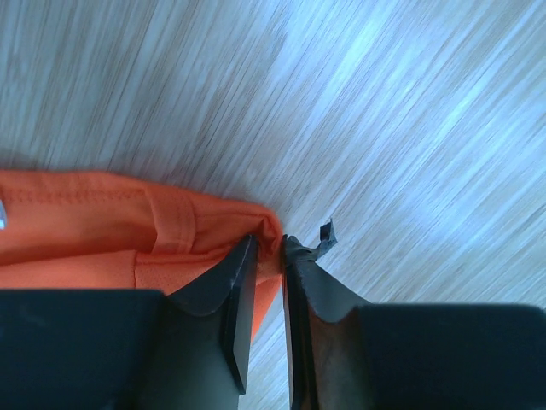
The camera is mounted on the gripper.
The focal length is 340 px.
Quick one: fingertip distance to the orange cloth at (86, 230)? Round it. Answer in a sentence.
Answer: The gap between the jaw tips and the orange cloth at (86, 230) is about 7 centimeters.
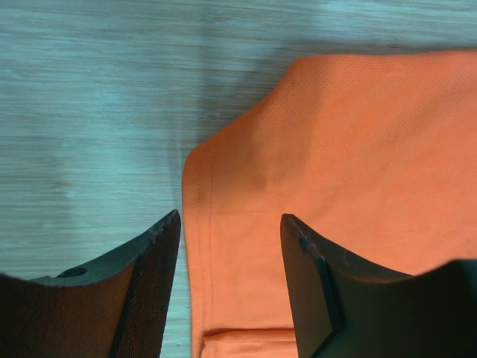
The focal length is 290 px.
Quick one: fingertip distance to the orange cloth at (360, 145)? Round it. Answer in a sentence.
Answer: The gap between the jaw tips and the orange cloth at (360, 145) is about 8 centimeters.
